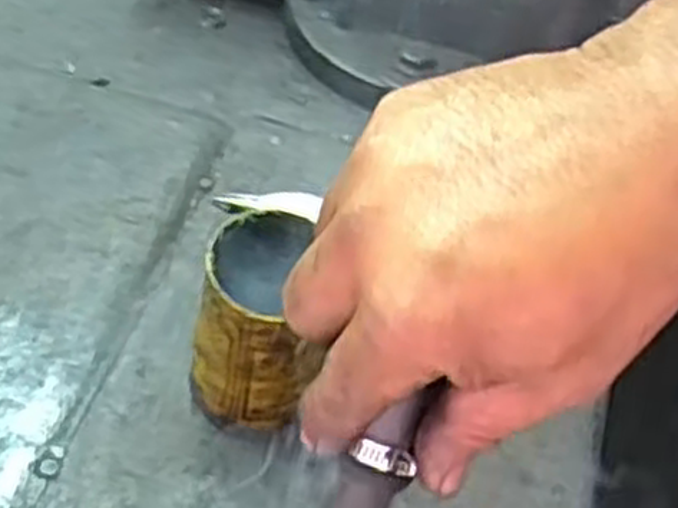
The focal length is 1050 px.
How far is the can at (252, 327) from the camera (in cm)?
57.8
